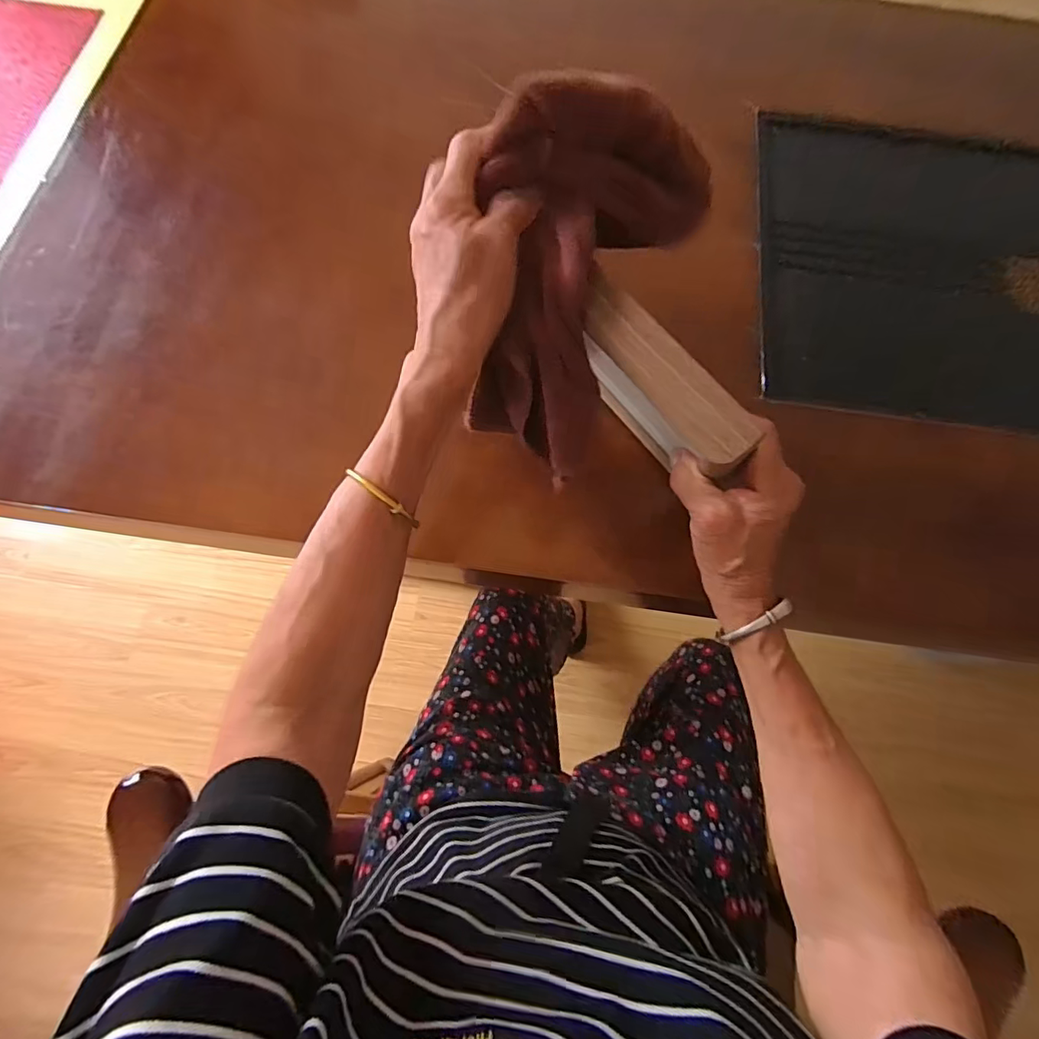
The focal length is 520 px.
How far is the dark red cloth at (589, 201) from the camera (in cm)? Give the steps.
Opposite edges: (646, 87), (471, 429)
Physical size: about 23.9 cm
Apparent size = sqrt((646 - 471)^2 + (429 - 87)^2) = 384 px
Distance from the camera = focal length * physical size / apparent size = 520 * 23.9 / 384 = 32.4 cm
